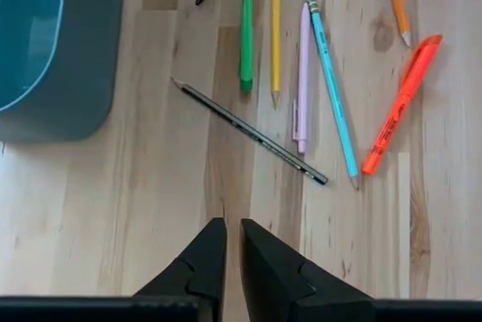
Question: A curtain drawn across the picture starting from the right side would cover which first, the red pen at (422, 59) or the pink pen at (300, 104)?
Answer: The red pen.

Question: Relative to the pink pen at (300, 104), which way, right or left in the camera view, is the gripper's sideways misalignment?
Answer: Left.

